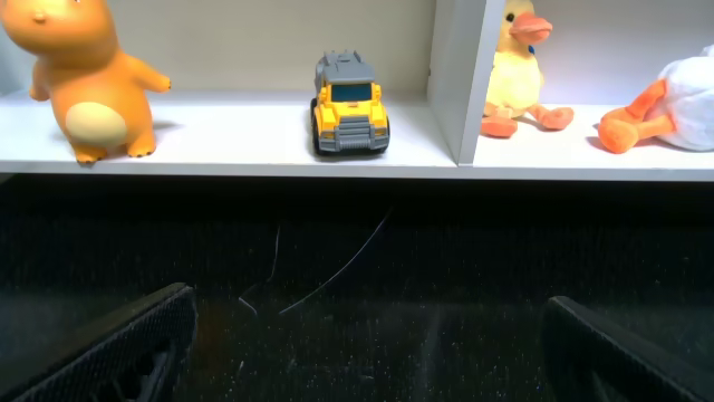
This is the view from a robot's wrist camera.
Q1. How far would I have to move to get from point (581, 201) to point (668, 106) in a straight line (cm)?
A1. It comes to 13.6 cm.

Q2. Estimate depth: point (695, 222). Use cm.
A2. About 37.5 cm.

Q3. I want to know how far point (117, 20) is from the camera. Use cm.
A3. About 42.0 cm.

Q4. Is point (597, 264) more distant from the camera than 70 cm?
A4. no

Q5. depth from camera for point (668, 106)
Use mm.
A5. Close to 301 mm.

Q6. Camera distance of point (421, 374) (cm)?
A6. 24.1 cm or so.

